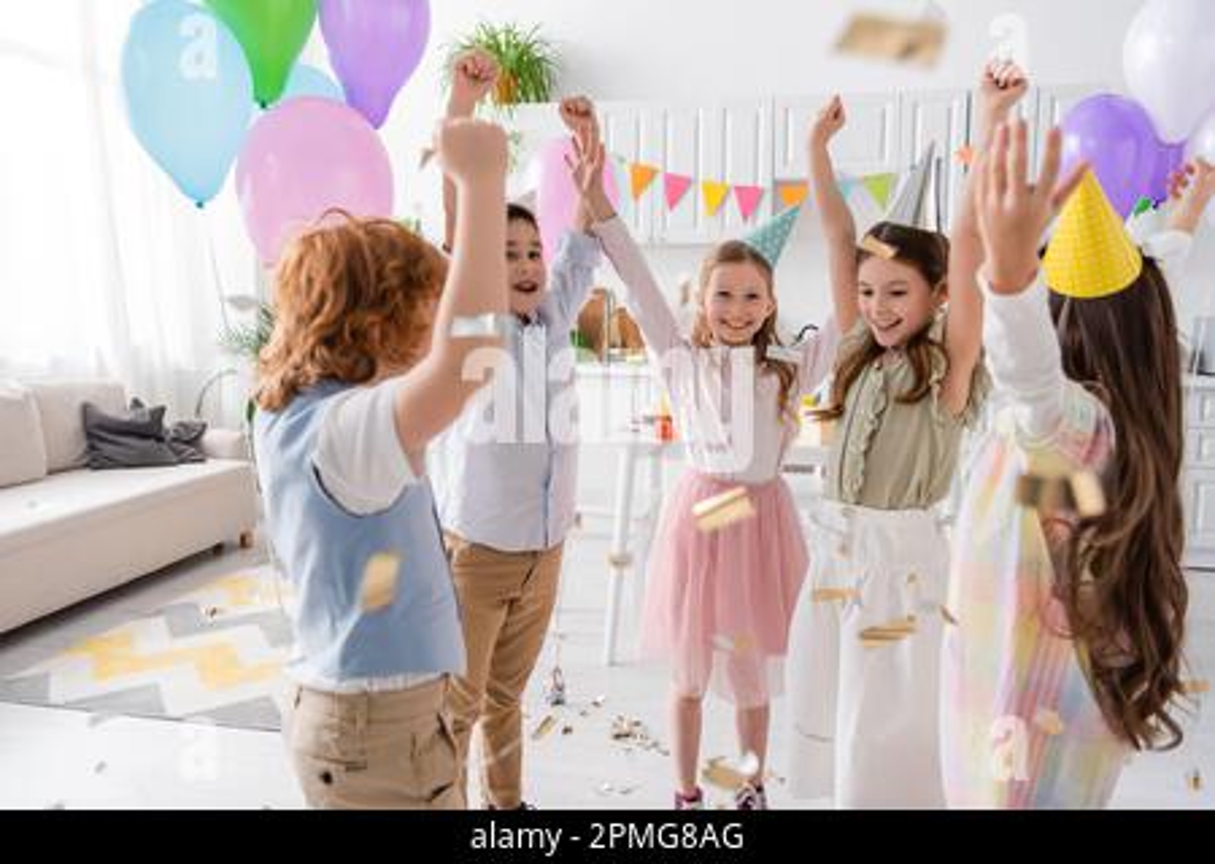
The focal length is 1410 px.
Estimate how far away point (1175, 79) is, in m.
2.71
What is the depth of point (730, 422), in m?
2.48
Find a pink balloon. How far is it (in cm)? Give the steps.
Location: (309, 171)
Edges: (244, 211), (373, 130)
Size in pixels = √((373 − 244)² + (211 − 130)²) = 152 px
True size ≈ 26.8 cm
Distance = focal length × true size / size in pixels = 1410 × 26.8 / 152 = 248.6 cm
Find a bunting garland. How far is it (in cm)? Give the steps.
Location: (746, 190)
Edges: (630, 187), (959, 155)
Size in pixels = √((959 − 630)² + (187 − 155)²) = 331 px
True size ≈ 114.4 cm
Distance = focal length × true size / size in pixels = 1410 × 114.4 / 331 = 487.3 cm
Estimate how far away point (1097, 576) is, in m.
1.92
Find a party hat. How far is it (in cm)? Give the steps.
Location: (1092, 247)
Edges: (1089, 171), (1092, 298)
Size in pixels = √((1092 − 1089)² + (298 − 171)²) = 127 px
True size ≈ 17.2 cm
Distance = focal length × true size / size in pixels = 1410 × 17.2 / 127 = 191.0 cm
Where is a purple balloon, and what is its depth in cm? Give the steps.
Location: (1119, 149)
Edges: (1075, 106), (1165, 195)
Size in pixels = √((1165 − 1075)² + (195 − 106)²) = 127 px
True size ≈ 24.9 cm
Distance = focal length × true size / size in pixels = 1410 × 24.9 / 127 = 276.4 cm
